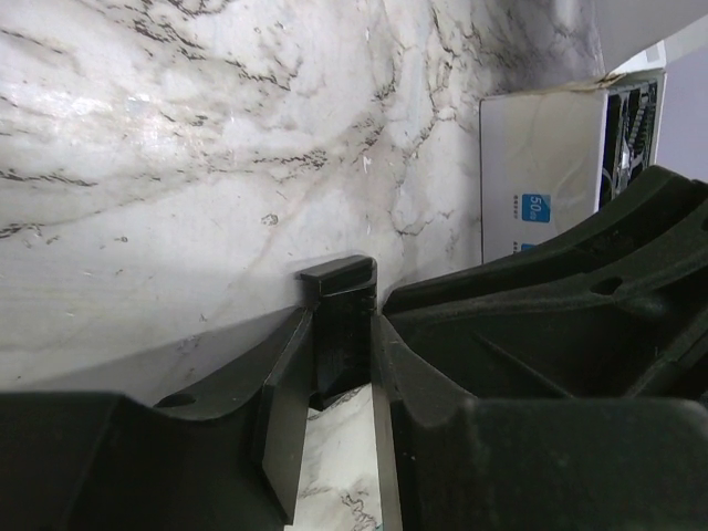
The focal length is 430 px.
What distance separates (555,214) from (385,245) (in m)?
0.105

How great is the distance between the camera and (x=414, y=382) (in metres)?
0.086

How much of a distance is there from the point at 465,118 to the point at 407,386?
182mm

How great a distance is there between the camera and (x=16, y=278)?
86mm

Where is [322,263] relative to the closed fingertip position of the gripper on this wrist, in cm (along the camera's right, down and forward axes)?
(-0.6, -2.1, 0.7)

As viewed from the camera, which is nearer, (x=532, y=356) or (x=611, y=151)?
(x=532, y=356)

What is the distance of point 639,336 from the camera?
14.0 cm

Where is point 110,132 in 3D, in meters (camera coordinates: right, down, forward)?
(-0.055, -0.031, 0.096)

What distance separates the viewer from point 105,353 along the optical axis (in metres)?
0.102

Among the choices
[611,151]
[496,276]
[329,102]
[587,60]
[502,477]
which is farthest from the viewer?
[587,60]

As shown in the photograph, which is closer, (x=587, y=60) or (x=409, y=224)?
(x=409, y=224)

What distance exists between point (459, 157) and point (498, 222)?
0.163 feet

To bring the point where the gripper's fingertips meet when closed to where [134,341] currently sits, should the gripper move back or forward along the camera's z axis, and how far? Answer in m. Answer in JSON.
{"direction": "back", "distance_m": 0.042}

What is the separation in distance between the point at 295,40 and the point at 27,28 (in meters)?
0.072

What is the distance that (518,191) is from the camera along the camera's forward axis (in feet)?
0.784

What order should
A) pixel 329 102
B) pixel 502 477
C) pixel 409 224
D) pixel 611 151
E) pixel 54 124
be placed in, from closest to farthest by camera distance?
pixel 502 477 < pixel 54 124 < pixel 329 102 < pixel 409 224 < pixel 611 151

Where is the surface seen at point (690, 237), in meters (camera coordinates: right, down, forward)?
(0.099, -0.010, 0.127)

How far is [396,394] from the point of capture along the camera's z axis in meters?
0.080

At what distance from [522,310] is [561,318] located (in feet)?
0.043

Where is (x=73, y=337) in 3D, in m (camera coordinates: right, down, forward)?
(-0.063, 0.015, 0.096)

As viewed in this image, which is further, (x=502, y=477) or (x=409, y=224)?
(x=409, y=224)

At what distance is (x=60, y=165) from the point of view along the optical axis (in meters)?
0.089

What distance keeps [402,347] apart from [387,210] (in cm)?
8.6

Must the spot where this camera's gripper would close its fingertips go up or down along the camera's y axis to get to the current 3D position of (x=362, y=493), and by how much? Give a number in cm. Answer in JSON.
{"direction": "down", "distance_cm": 8.5}

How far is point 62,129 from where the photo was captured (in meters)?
0.089

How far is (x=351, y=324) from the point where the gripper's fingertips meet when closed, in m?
0.007

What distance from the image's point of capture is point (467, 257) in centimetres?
25.2
